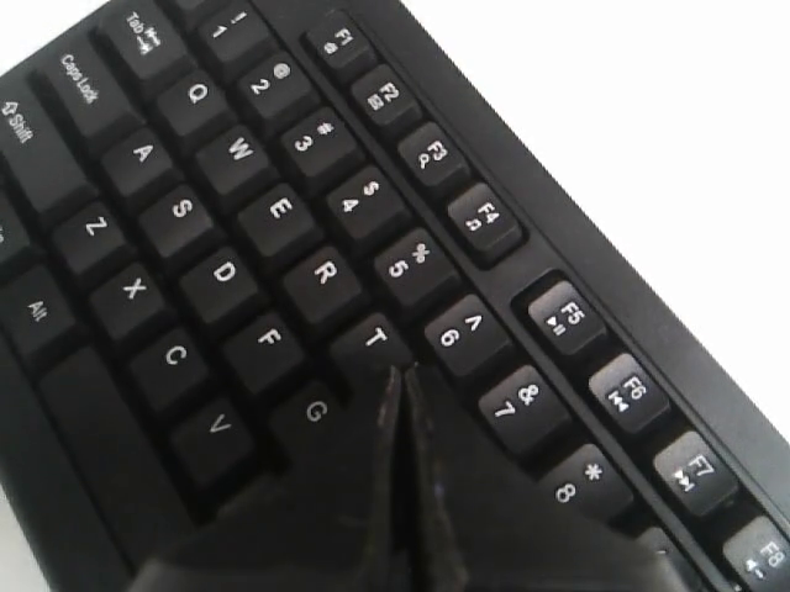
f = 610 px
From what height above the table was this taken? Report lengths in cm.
15
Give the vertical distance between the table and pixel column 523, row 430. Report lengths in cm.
2
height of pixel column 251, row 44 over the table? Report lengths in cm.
2
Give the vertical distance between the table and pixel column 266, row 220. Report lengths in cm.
2
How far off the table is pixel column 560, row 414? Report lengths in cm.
2
